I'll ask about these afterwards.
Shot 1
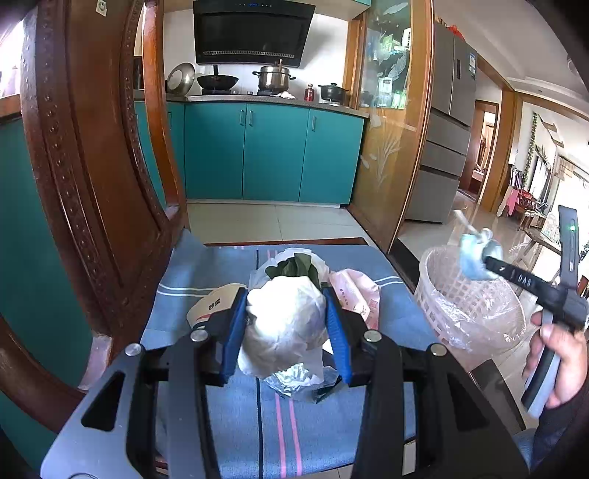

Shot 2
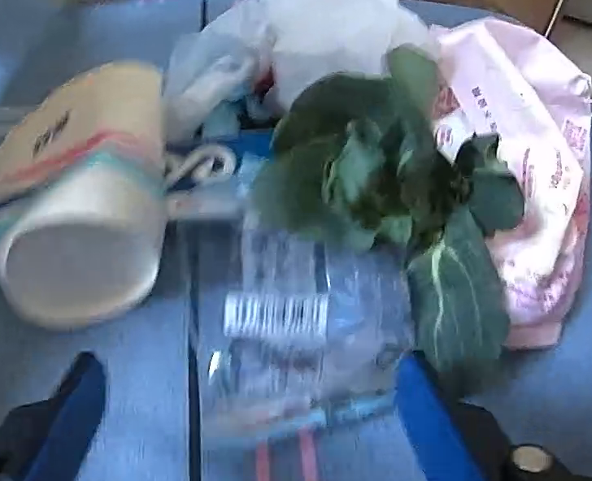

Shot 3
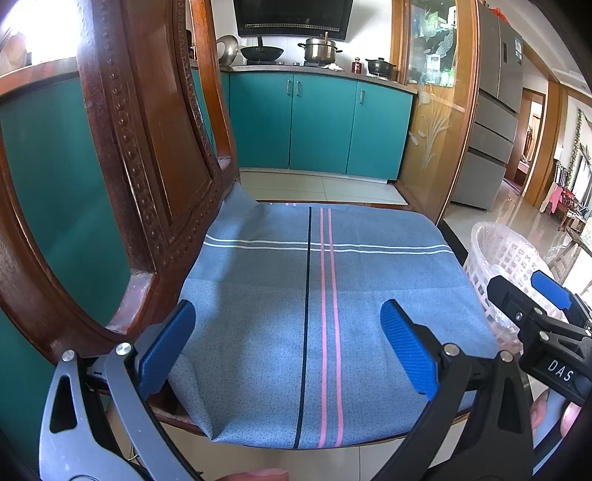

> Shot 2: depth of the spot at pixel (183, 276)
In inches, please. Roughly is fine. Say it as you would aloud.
Seven inches
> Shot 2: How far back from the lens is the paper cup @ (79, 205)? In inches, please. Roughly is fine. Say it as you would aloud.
Five inches
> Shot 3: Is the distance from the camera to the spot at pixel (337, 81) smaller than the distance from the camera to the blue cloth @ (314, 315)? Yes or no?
No
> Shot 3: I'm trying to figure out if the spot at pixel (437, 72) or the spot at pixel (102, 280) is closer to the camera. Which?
The spot at pixel (102, 280)
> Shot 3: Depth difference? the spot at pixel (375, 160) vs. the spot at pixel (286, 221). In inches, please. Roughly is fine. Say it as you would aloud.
Forty-four inches
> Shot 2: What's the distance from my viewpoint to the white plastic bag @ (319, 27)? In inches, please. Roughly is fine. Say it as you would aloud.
Six inches
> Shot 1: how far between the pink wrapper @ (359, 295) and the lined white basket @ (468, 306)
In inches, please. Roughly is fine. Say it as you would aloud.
Sixteen inches
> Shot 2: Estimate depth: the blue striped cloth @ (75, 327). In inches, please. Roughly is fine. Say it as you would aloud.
Six inches
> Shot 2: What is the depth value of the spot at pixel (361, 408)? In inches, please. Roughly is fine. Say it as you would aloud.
Six inches
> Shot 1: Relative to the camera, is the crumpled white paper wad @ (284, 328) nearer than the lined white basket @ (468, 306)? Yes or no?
Yes
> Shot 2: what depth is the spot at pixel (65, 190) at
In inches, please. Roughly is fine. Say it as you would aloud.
Five inches
